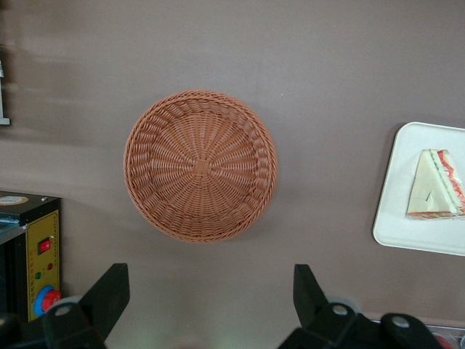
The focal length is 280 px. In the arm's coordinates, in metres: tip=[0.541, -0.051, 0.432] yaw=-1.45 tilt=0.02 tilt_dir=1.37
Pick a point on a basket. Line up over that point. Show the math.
Basket: pixel (200, 163)
Going straight down, the gripper lands at: (232, 171)
Gap right in the image ≈ -0.063 m
Gap up in the image ≈ 0.017 m
Image right, in the arm's axes = (cos(yaw), sin(yaw)) = (cos(-1.45), sin(-1.45)) = (0.121, -0.993)
Image up, in the arm's axes = (-sin(yaw), cos(yaw)) = (0.993, 0.121)
Move = gap right × image right + gap up × image up = -0.063 × (0.121, -0.993) + 0.017 × (0.993, 0.121) = (0.009, 0.065) m
Goal = tip + move = (0.541, -0.051) + (0.009, 0.065) = (0.550, 0.014) m
Length of the move = √(0.009² + 0.065²) = 0.066 m
Already lined up (within 0.02 m)? 0.066 ≥ 0.02, so no
